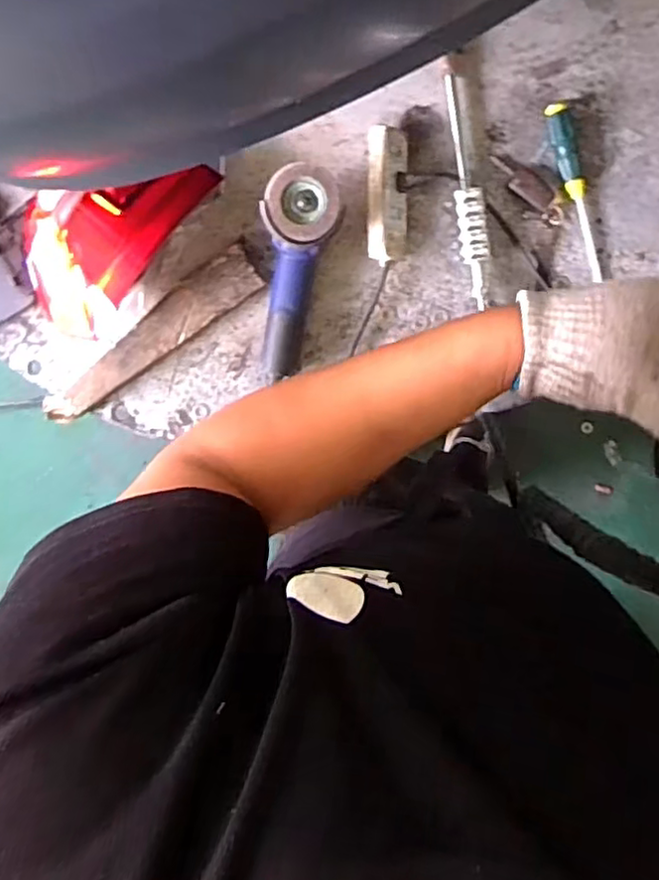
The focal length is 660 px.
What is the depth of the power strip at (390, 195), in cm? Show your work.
Opposite edges: (385, 124), (383, 266)
Physical span ~ 19.8 cm
Span in pixels = sqrt((385 - 383)**2 + (266 - 124)**2) = 142 px
Depth = focal length * physical span / span in pixels = 660 * 19.8 / 142 = 92.0 cm
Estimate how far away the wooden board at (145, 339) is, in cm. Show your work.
Opposite edges: (46, 414), (251, 263)
Physical span ~ 37.5 cm
Span in pixels = sqrt((251 - 46)**2 + (414 - 263)**2) = 255 px
Depth = focal length * physical span / span in pixels = 660 * 37.5 / 255 = 97.1 cm
